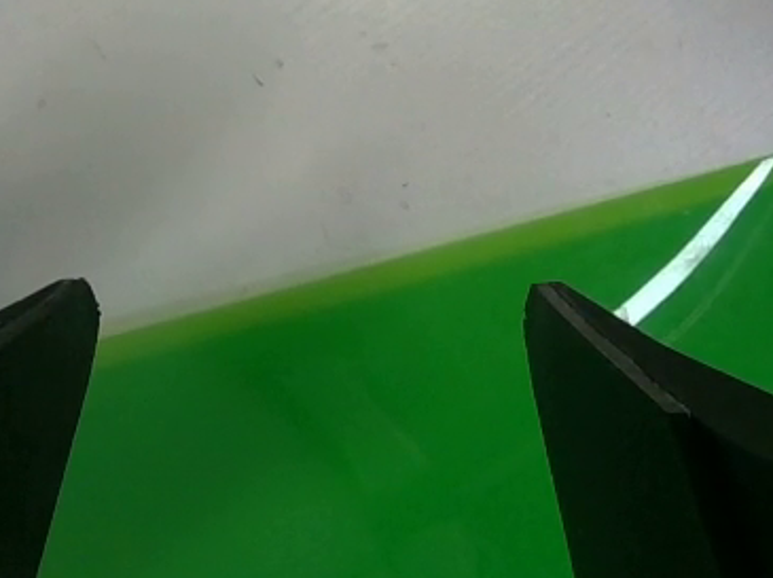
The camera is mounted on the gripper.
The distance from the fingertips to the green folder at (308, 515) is 14.6 centimetres.
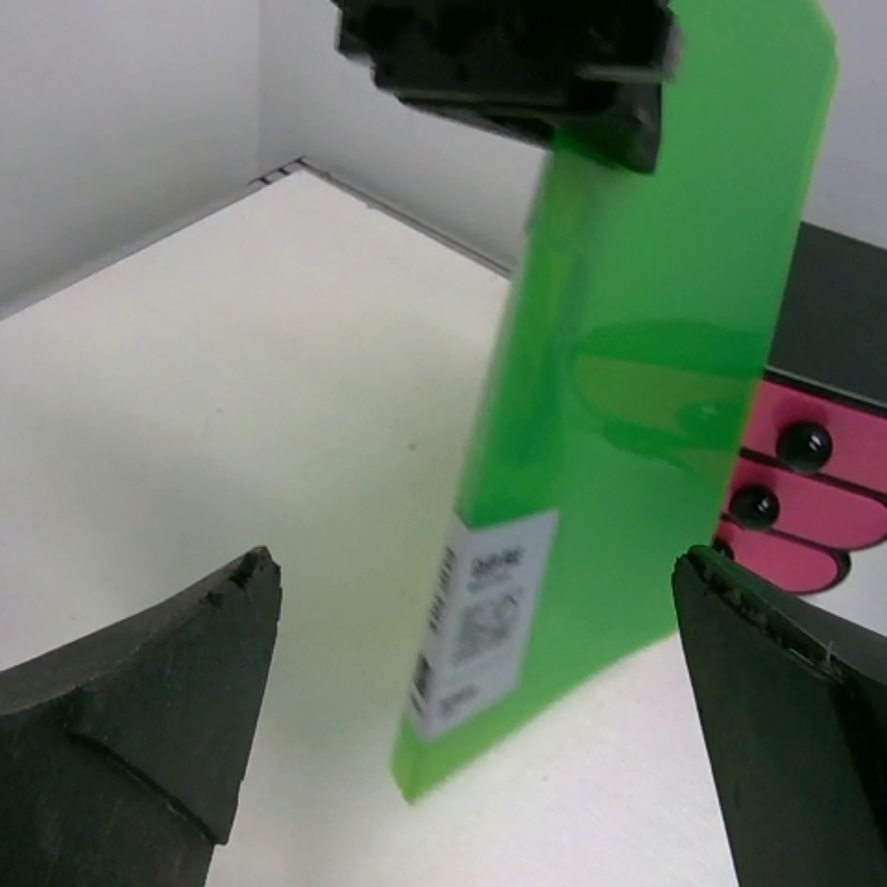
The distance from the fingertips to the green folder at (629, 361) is 13.4 centimetres.
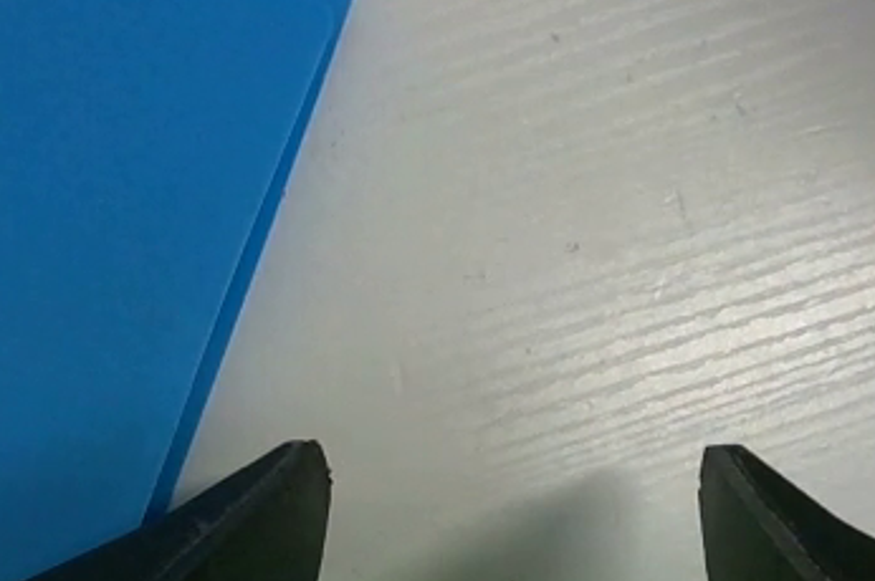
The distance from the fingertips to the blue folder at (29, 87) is 10.9 centimetres.
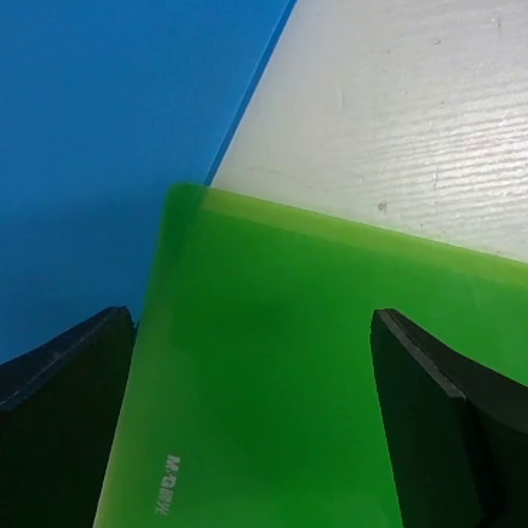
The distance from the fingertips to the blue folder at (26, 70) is 13.9 centimetres.
